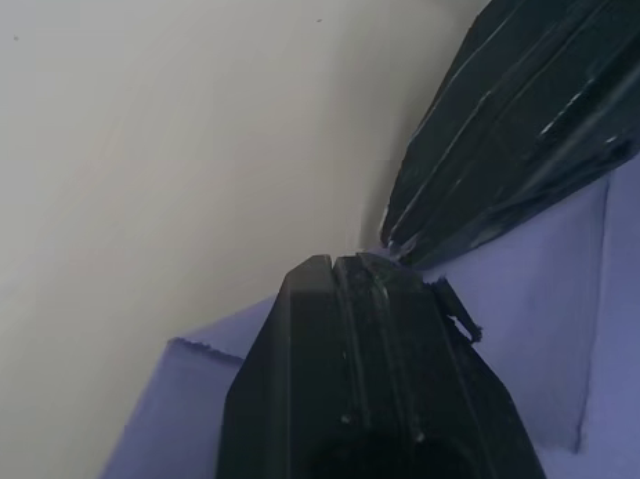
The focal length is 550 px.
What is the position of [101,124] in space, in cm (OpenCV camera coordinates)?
(-4.7, -2.5, 11.5)

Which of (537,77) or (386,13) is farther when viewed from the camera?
(386,13)

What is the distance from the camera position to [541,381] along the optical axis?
84 millimetres

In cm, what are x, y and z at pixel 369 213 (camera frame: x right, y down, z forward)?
(1.0, -0.5, 10.6)

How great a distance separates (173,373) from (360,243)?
4.1cm

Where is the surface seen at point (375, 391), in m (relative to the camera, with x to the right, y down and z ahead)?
(0.006, 0.016, 0.058)

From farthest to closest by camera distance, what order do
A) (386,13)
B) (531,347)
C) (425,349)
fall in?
(386,13), (531,347), (425,349)

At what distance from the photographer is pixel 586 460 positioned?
77mm

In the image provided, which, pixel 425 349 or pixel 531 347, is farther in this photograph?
pixel 531 347

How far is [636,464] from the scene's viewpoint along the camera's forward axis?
77 mm

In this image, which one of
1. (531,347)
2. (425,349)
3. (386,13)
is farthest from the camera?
(386,13)

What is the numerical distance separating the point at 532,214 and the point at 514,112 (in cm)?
1.7

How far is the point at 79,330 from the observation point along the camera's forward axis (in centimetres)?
9.1

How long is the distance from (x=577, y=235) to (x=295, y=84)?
0.07 metres

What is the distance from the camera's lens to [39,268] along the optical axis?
97mm

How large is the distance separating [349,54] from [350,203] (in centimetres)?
4.2

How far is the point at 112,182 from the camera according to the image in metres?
0.11

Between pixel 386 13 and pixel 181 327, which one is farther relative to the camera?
pixel 386 13

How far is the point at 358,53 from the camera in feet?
0.42

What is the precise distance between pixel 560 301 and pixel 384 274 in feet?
0.12

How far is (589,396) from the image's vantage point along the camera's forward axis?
8.2 centimetres

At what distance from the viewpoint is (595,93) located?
7.3 cm
